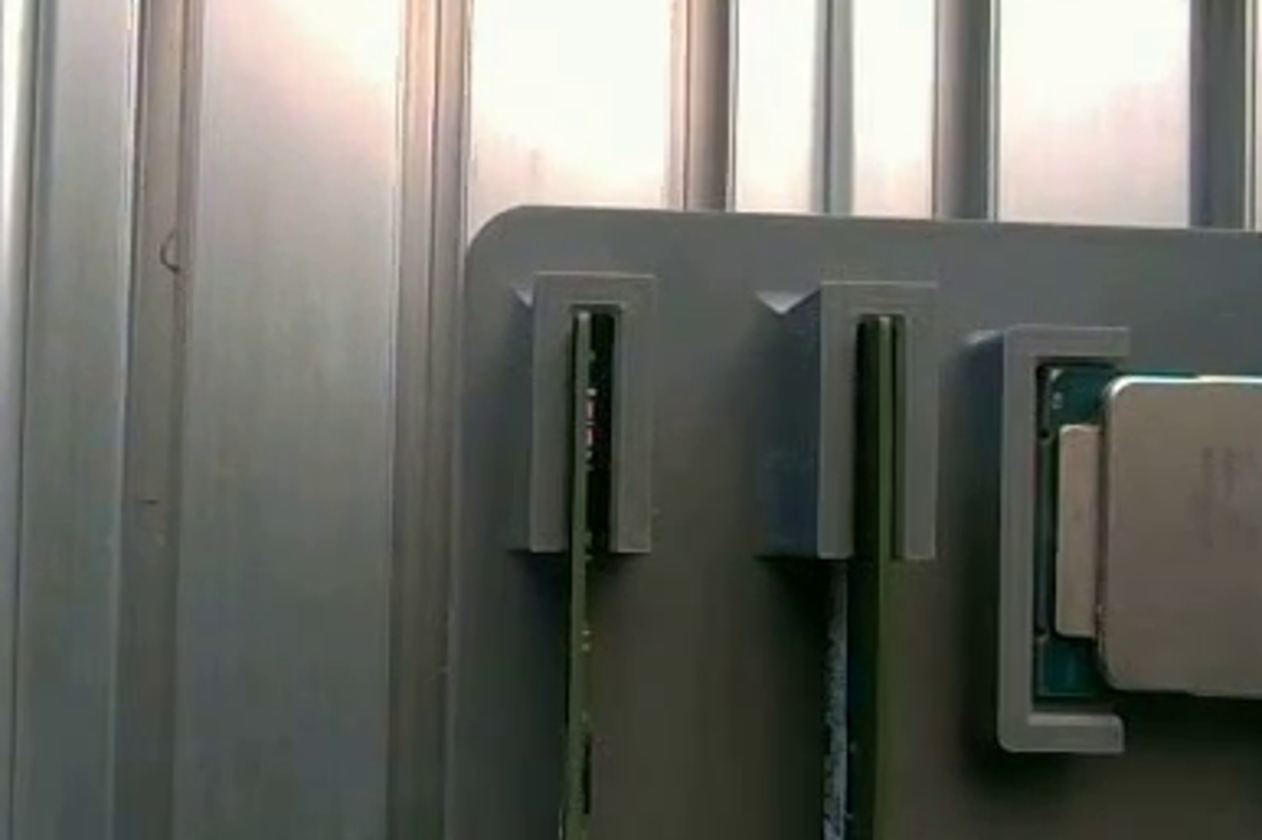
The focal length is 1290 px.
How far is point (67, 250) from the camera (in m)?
0.189
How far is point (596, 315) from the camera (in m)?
0.161
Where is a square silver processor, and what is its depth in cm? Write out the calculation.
Position in the image: (1237, 482)
Edges: (1236, 694), (1243, 380)
Size in the image = √((1243 − 1236)² + (694 − 380)²) = 314 px
True size ≈ 4.2 cm
Distance = focal length × true size ÷ size in the image = 1290 × 4.2 ÷ 314 = 17.3 cm
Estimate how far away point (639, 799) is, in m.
0.182
